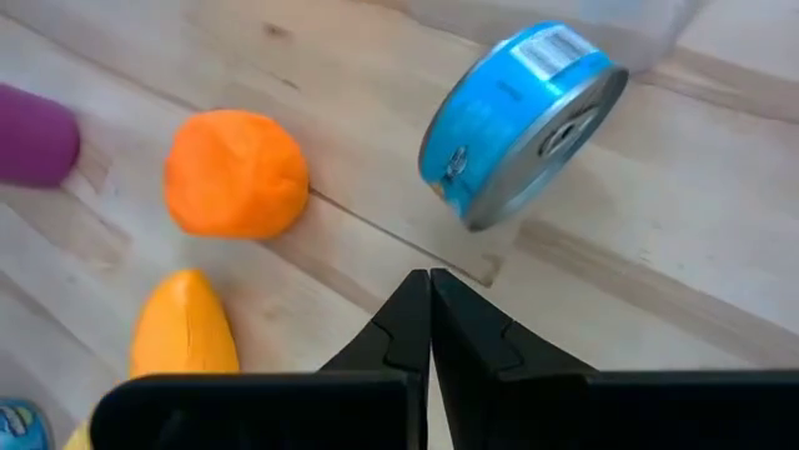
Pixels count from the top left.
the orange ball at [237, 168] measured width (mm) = 74
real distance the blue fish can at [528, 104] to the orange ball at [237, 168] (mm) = 140
